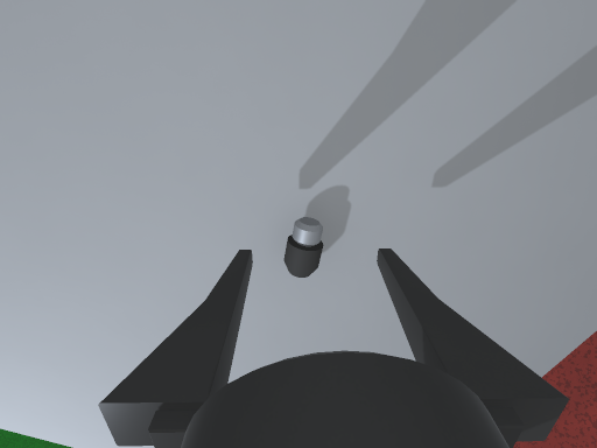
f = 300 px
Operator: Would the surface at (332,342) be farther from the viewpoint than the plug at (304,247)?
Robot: yes
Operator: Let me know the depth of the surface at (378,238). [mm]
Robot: Maybe 200 mm.
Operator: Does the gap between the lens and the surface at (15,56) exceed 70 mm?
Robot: yes
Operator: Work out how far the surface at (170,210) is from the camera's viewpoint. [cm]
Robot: Estimated at 19.1 cm.
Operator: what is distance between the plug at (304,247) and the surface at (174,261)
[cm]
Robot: 9.3 cm
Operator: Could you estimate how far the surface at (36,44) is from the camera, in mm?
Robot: The depth is 153 mm.
